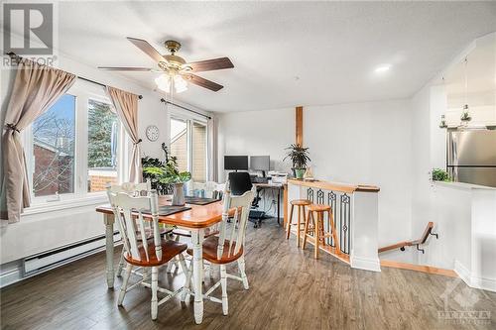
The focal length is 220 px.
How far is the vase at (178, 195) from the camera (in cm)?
219.9
